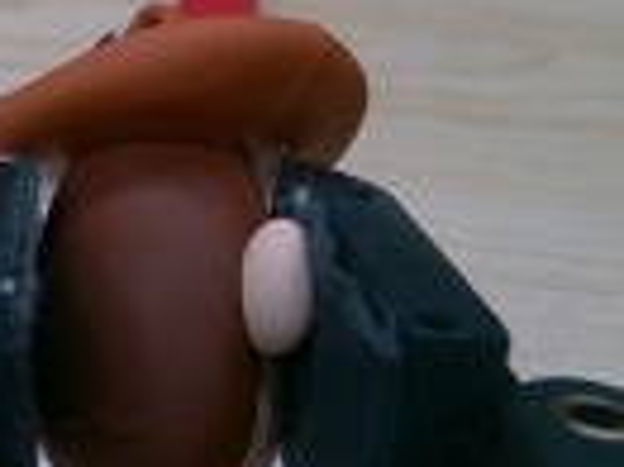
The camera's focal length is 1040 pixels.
How far is the point at [97, 269] from where the picture was taken? Answer in millimetres. Number only.
93
How far does the point at [69, 278] lie from the point of view of this shot? Answer in millimetres. Number only.
93
Which has the larger distance to the camera, the point at [288, 88] or the point at [512, 407]?
point at [288, 88]
Need depth of the point at [254, 2] from the camera. Answer in millimetres. Number only.
249
Please tell me the depth of the point at [416, 326] as seen from the camera. Answer in millimetres. Number only.
78
How far from the camera would you say the point at [450, 383] is? Answer in millimetres. Number only.
78
